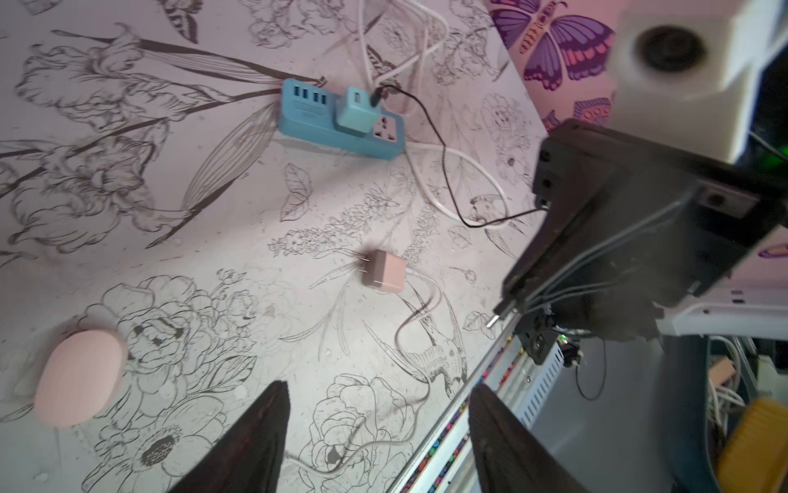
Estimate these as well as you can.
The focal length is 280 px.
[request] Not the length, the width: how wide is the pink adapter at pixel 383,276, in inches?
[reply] approx. 2.1 in
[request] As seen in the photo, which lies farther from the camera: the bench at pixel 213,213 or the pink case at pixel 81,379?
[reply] the bench
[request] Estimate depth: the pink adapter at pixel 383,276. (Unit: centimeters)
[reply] approx. 32.0 cm
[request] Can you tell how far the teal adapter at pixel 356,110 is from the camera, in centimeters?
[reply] approx. 29.0 cm
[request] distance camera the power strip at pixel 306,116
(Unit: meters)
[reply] approx. 0.309 m
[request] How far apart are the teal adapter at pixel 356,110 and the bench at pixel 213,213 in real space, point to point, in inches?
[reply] approx. 6.9 in
